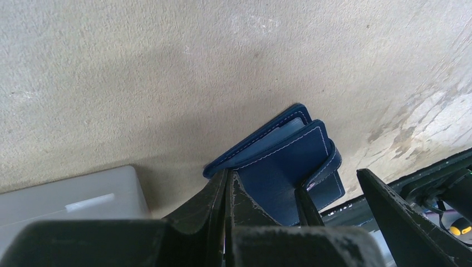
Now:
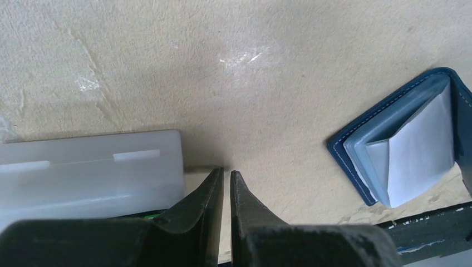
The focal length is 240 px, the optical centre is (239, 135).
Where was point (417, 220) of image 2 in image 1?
[342, 209]
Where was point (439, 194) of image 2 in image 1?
[355, 184]
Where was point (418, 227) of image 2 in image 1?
[344, 215]
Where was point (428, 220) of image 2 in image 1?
[352, 207]
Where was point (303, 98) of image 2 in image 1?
[161, 136]
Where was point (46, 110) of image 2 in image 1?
out of view
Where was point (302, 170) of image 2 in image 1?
hidden
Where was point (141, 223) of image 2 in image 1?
on the gripper
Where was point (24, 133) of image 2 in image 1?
out of view
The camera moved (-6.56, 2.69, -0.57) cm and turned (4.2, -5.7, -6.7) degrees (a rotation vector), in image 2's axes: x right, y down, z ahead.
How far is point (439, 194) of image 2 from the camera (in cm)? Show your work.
In image 1: (355, 184)
Lens distortion: small
Without the rotation = (355, 184) rotated by (-4.2, 5.7, 6.7) degrees = (381, 222)
Disparity in x = 381 - 439 = -58 px
Pixels from centre = 381 - 239 = 142 px
Depth = (focal length · move right - pixels from centre · move ahead) / disparity = (240 · (-6.56) - 142 · (-0.57)) / (-58) = (-1574.4 - (-80.94)) / (-58) = -1493.46 / (-58) = 25.7 cm
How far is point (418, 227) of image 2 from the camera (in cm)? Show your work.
In image 1: (344, 215)
Lens distortion: small
Without the rotation = (344, 215) rotated by (-4.2, 5.7, 6.7) degrees = (365, 254)
Disparity in x = 365 - 418 = -53 px
Pixels from centre = 365 - 239 = 126 px
Depth = (focal length · move right - pixels from centre · move ahead) / disparity = (240 · (-6.56) - 126 · (-0.57)) / (-53) = (-1574.4 - (-71.82)) / (-53) = -1502.58 / (-53) = 28.4 cm
